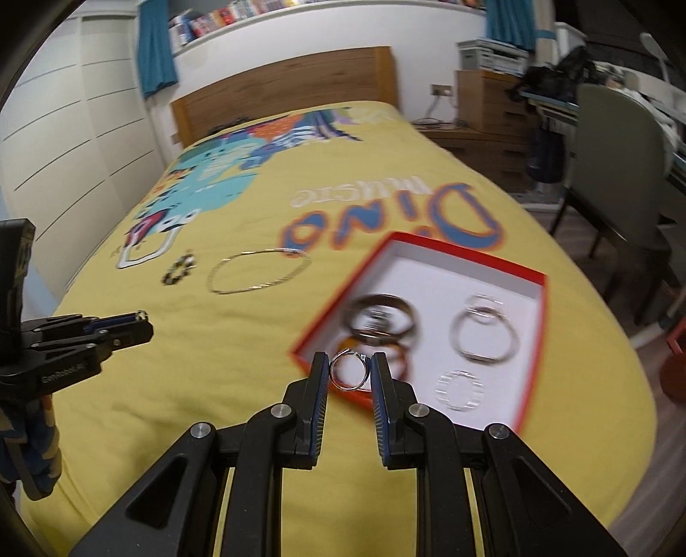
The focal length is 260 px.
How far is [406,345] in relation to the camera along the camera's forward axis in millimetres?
255

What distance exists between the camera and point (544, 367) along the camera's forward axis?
20.2 cm

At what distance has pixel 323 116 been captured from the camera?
113.8cm

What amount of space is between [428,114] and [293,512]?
2061mm

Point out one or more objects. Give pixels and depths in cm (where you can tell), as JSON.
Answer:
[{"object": "red box", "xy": [543, 300], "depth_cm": 21.6}, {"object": "silver ring", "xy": [349, 371]}]

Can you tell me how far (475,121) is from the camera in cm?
127.5

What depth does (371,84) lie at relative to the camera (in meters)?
1.310

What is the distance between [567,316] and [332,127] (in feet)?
3.976

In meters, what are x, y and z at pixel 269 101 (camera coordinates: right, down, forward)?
(-0.522, -1.251, 1.347)

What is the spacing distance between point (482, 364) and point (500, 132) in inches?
65.44

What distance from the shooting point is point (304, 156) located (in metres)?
0.786

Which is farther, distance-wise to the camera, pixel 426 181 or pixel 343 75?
pixel 343 75

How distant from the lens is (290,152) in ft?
2.806

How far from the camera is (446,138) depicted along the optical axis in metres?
1.305

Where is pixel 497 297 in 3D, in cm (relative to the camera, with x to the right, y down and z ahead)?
(17.1, 0.6, 27.1)

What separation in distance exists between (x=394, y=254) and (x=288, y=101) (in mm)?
1629

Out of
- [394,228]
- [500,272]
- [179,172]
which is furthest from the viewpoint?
[179,172]

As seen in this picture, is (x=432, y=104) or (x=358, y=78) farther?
(x=432, y=104)
